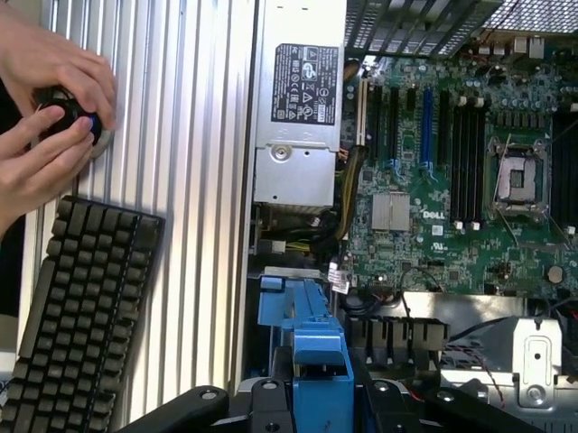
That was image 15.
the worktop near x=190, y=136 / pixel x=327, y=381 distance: 400 mm
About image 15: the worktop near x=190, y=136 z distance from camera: 448 mm
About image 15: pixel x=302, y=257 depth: 365 mm
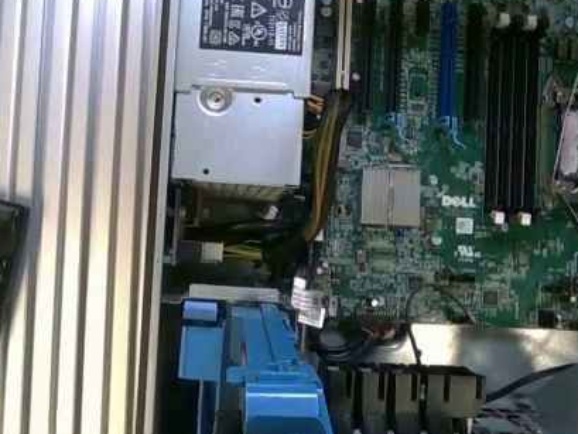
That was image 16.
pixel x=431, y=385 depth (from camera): 348 mm
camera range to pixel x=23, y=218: 397 mm
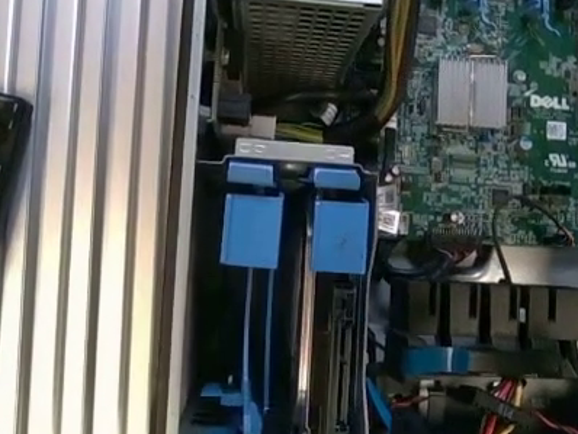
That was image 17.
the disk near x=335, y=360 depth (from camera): 217 mm
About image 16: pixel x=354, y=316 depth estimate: 417 mm
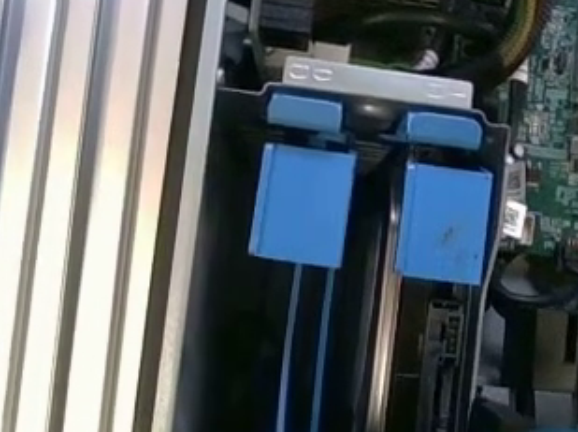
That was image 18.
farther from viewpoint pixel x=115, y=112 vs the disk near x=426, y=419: pixel x=115, y=112
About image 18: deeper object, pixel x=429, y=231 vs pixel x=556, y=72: pixel x=556, y=72
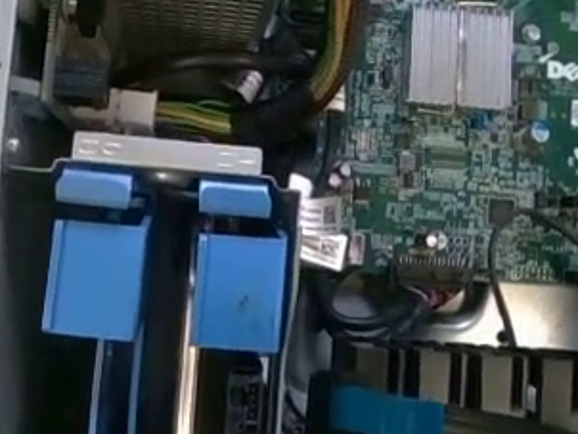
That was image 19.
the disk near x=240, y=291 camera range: 175 mm
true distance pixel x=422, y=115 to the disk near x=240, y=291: 172 mm
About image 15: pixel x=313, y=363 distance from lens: 108 mm
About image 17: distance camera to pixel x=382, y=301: 356 mm
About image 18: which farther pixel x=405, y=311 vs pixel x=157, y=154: pixel x=157, y=154
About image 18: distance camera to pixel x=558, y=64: 303 mm
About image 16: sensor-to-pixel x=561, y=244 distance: 440 mm
